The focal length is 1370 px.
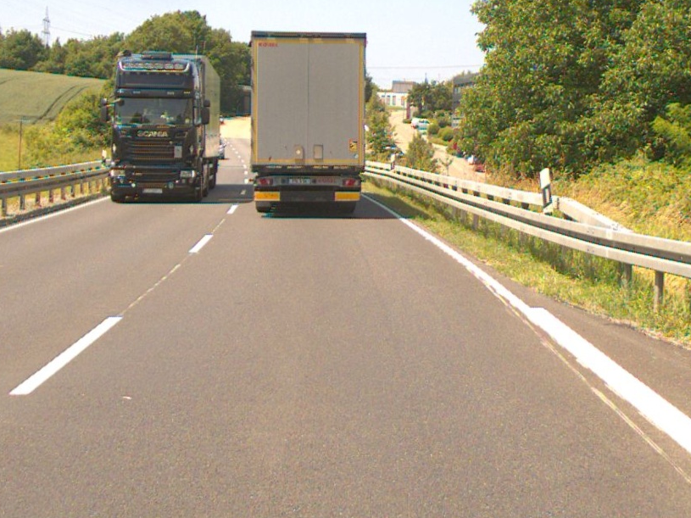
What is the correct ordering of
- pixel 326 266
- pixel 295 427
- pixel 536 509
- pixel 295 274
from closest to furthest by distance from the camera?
pixel 536 509, pixel 295 427, pixel 295 274, pixel 326 266

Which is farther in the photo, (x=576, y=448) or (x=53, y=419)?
(x=53, y=419)

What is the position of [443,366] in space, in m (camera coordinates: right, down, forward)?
(0.72, 0.76, 10.20)

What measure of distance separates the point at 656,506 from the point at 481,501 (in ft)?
2.61

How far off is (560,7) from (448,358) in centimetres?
3718

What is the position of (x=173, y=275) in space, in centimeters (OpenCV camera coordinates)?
(-215, 20, 1723)

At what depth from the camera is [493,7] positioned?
48435 millimetres

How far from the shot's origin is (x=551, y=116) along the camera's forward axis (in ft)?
148

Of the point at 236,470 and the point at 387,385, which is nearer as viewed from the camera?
the point at 236,470

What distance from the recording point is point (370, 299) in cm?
1457

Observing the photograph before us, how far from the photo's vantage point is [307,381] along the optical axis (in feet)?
31.2

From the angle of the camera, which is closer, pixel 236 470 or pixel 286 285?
pixel 236 470

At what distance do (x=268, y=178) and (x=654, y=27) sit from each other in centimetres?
1646

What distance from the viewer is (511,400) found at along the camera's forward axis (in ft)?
29.1

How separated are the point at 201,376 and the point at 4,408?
1.66 meters

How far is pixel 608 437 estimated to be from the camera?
305 inches

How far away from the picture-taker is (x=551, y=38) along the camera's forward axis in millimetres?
44469

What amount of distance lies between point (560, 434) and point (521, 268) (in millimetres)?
10538

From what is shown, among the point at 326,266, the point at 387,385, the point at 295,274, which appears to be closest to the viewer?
the point at 387,385

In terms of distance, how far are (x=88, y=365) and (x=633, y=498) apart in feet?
16.3

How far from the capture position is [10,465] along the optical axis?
7.04 m

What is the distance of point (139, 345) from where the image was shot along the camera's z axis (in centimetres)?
1121

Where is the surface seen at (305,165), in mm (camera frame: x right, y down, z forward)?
(-875, -1932, 29711)
